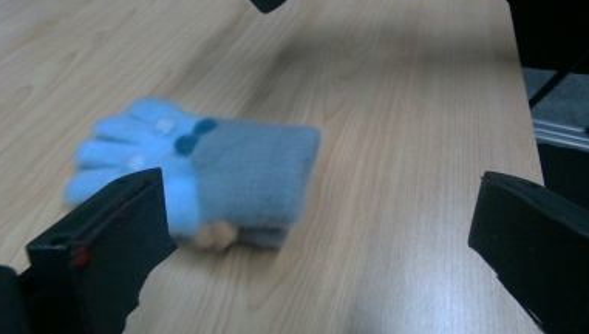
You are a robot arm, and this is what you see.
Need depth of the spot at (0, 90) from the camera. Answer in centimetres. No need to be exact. 25 cm.
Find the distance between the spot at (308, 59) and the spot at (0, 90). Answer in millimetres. 234 mm.
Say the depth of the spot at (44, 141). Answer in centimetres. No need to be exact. 21 cm.
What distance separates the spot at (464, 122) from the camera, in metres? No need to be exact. 0.22 m.
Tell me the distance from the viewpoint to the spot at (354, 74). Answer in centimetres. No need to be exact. 26 cm.
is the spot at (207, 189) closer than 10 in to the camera Yes.
